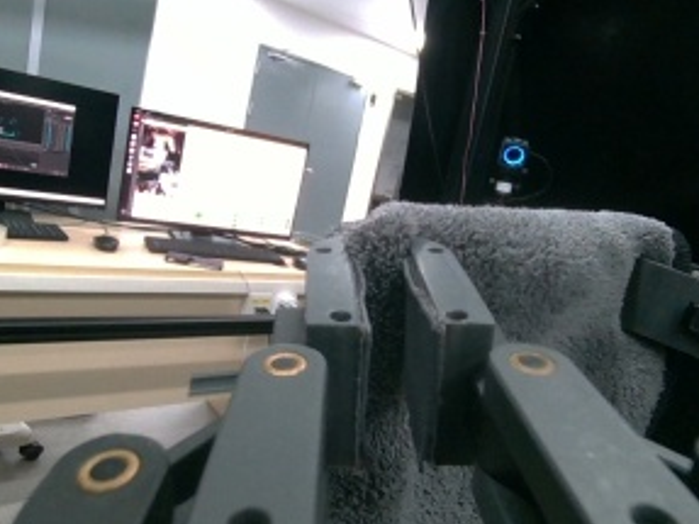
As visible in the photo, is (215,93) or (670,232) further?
(215,93)

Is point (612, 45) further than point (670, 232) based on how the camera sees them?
Yes

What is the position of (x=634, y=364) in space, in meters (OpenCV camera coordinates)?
(0.092, 0.033, 0.176)

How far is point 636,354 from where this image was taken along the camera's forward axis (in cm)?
17.6

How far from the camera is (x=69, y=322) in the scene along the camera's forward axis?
97.2 cm

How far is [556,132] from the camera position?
144.1 centimetres

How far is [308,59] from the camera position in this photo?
451.2 cm

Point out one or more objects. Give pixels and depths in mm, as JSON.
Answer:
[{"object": "towel", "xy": [534, 276], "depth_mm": 156}]

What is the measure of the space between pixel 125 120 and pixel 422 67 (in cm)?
105.9

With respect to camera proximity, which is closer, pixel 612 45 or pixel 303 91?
pixel 612 45

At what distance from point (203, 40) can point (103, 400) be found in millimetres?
3279

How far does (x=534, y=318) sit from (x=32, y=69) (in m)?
1.910

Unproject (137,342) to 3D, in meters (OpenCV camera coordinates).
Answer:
(-0.588, 0.223, 1.436)

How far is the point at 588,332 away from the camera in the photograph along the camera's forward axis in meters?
0.171

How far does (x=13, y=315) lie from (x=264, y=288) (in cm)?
65.9

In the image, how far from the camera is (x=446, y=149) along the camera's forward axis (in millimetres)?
1514

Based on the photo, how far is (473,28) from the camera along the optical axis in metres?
1.446

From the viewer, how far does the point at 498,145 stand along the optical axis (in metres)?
1.527
